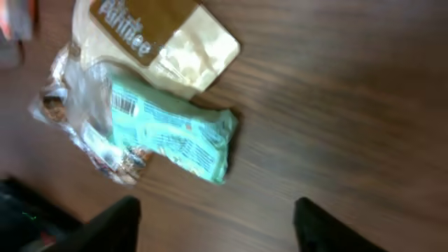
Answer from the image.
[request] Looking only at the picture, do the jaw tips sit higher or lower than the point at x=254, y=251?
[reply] In the picture, the jaw tips appear higher than the point at x=254, y=251.
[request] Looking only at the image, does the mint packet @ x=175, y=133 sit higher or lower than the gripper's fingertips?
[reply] The mint packet @ x=175, y=133 is higher in the image.
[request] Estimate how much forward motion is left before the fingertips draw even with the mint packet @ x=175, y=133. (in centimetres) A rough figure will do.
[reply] Estimated 10 centimetres.
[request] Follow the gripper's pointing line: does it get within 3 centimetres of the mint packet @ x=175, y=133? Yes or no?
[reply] no
